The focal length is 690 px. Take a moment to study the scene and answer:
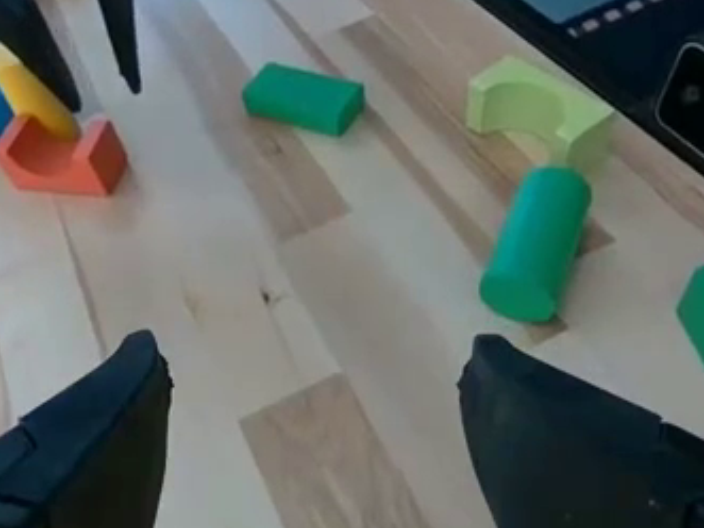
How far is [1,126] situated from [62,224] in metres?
0.09

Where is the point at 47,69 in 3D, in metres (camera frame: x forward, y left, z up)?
(0.294, 0.138, 0.088)

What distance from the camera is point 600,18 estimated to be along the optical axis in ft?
5.66

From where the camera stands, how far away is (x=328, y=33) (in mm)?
421

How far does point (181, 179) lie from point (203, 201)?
21 mm

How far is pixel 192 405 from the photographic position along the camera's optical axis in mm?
274

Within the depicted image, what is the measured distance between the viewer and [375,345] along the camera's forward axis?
28.6cm

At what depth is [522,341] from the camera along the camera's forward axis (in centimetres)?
28.3

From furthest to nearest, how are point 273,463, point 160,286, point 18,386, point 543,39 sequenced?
point 543,39, point 160,286, point 18,386, point 273,463

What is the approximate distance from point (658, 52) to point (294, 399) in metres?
1.61

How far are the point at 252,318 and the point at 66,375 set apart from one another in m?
0.09

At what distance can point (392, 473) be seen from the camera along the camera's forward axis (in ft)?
0.83

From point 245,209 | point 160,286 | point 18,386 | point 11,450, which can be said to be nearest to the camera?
point 11,450

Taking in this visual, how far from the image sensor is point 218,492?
9.94 inches

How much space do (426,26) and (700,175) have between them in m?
0.17

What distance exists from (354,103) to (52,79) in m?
0.15

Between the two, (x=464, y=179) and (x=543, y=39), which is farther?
(x=543, y=39)

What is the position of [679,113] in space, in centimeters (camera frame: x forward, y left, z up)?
(32.1, -14.1, 6.5)

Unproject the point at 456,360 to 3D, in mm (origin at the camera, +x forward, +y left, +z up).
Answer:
(280, -40, -38)

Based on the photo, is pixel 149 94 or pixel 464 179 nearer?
pixel 464 179

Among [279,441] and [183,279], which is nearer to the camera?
[279,441]

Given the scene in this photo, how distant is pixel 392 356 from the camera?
283 millimetres

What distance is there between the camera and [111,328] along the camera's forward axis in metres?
0.30
